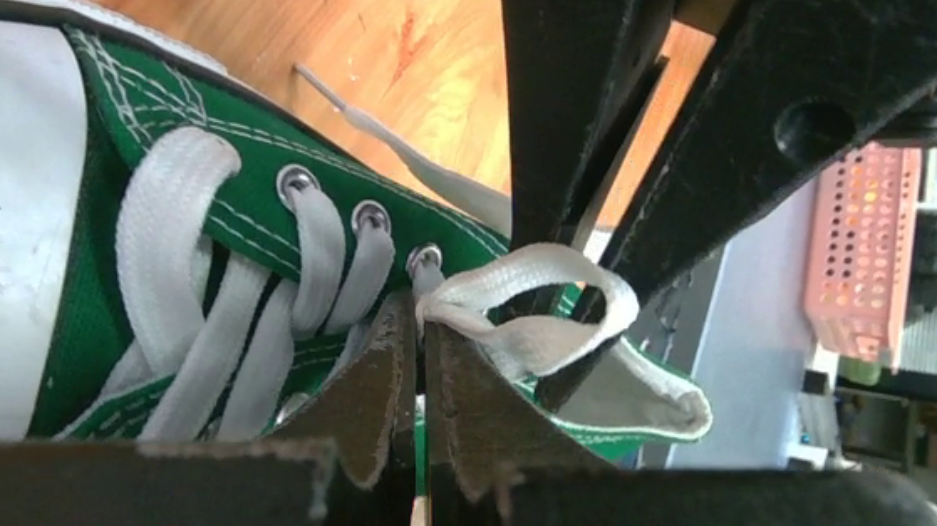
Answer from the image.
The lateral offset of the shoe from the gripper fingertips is 2.0 inches to the left.
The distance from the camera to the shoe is 3.9 inches.
